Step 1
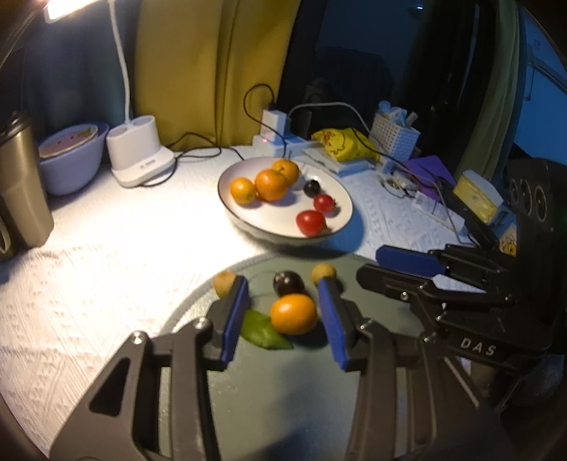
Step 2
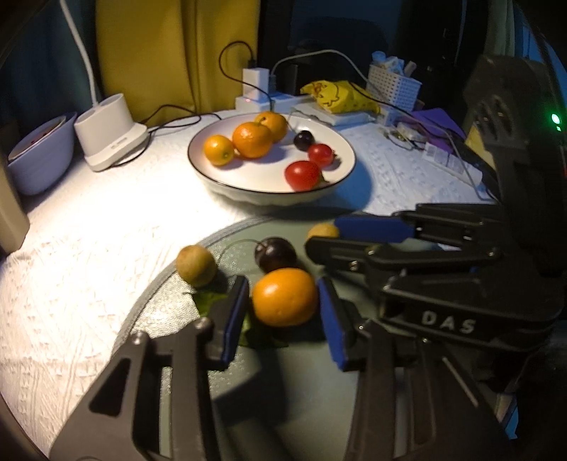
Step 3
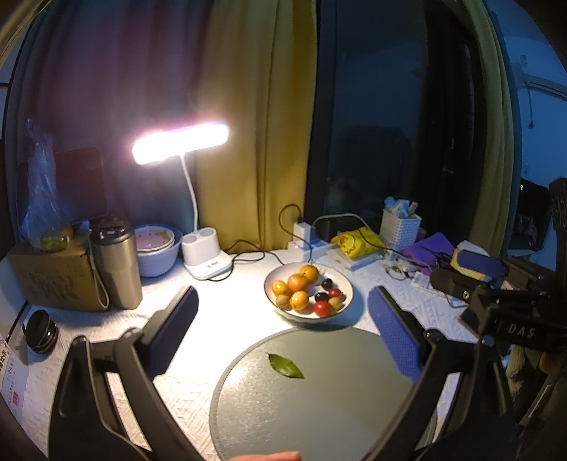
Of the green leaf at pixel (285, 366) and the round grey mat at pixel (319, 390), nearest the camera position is the round grey mat.
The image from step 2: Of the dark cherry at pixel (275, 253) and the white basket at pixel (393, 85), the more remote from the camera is the white basket.
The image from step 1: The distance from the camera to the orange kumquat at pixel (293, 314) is 15.2 cm.
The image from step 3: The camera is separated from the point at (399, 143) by 74.2 cm.
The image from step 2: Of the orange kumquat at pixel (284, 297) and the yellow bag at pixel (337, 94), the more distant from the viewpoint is the yellow bag.
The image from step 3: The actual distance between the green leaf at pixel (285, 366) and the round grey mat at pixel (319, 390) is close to 6.2 cm.
